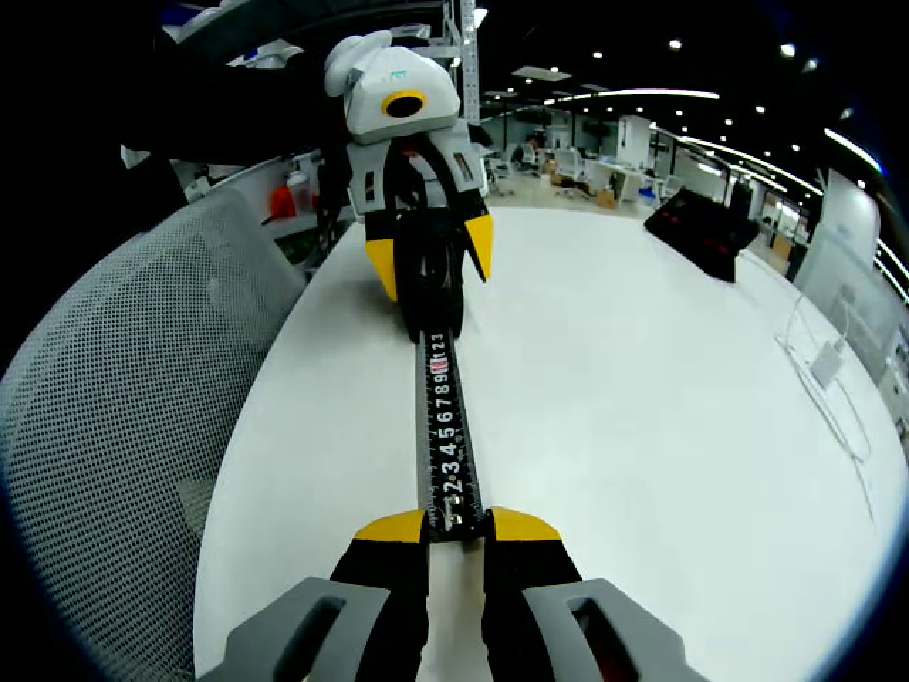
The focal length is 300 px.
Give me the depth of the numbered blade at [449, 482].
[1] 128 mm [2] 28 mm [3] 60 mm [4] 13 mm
1

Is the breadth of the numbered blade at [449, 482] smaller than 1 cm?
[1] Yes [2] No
2

